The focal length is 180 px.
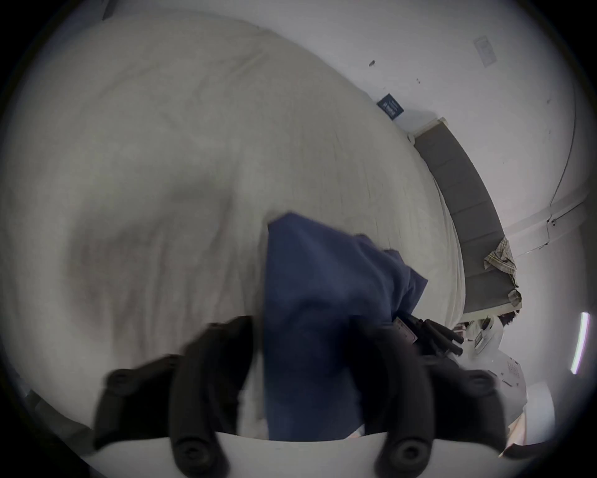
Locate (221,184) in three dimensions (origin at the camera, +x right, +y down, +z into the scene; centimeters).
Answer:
(-5.9, -4.3, 12.3)

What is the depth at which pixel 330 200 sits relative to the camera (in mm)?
195

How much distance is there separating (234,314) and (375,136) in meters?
0.499

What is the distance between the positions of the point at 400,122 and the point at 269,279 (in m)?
1.350

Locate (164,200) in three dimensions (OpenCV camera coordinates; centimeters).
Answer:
(-9.0, -2.6, 9.4)

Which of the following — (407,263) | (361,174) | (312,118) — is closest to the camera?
(312,118)

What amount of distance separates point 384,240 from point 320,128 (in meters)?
0.196

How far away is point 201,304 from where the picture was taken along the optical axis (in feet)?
0.307

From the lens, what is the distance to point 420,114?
817mm

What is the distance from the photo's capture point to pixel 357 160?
0.890ft

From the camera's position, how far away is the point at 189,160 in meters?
0.111

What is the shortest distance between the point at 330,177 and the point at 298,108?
0.413ft

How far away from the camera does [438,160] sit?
765mm

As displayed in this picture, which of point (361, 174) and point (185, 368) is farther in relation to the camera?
point (361, 174)

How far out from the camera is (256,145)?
0.154 meters

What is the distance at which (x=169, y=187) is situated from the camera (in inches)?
3.85

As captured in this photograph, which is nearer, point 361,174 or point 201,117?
point 201,117

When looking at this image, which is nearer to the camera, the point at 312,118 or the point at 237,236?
the point at 237,236

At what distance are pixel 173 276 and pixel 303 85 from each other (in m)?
0.377

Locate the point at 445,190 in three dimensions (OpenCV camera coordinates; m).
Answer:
(0.788, -0.262, 0.715)

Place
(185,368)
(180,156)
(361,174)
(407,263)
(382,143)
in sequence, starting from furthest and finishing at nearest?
(382,143)
(407,263)
(361,174)
(180,156)
(185,368)

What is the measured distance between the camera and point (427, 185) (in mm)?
609

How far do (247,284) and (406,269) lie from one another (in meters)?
0.165
